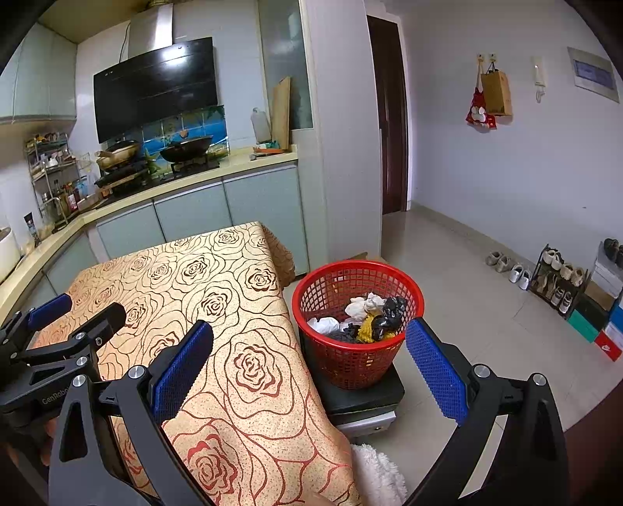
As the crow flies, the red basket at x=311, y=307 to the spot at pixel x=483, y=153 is 184.9 cm.
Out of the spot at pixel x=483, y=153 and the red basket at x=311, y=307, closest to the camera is the red basket at x=311, y=307.
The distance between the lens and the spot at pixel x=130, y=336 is 30.4 cm.
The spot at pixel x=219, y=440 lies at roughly 17.8 cm from the camera.
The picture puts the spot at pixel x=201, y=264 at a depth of 48.1 cm.
